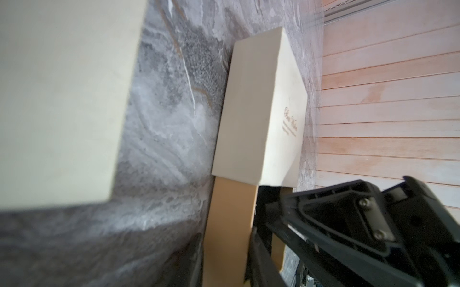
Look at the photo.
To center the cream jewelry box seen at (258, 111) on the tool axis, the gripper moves 2 centimeters to the right and 6 centimeters up.
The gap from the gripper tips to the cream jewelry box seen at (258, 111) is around 7 centimeters.
